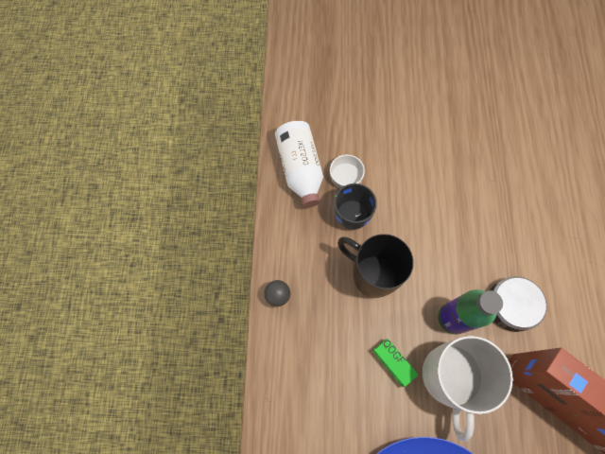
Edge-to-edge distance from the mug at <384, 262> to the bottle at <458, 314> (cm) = 7.6 centimetres
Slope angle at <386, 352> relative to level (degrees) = 1 deg
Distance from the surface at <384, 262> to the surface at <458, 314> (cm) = 16.3 centimetres
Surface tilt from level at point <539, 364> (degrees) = 90 deg
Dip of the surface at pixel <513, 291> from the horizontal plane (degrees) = 0 deg
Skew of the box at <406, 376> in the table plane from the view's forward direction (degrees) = 37 deg
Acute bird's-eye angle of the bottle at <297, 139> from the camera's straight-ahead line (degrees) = 12 deg
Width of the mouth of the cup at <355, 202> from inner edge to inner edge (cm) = 6.4 centimetres
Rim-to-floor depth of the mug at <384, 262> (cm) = 10.6 centimetres
